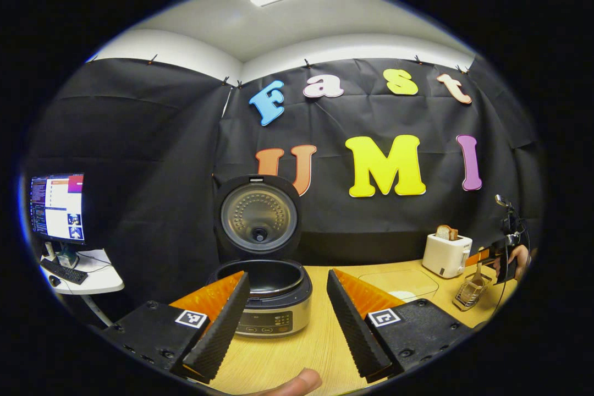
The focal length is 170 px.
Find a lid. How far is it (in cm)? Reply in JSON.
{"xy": [257, 215], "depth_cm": 42.0}
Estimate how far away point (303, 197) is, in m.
0.747
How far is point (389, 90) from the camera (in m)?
0.590
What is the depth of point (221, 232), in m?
0.414
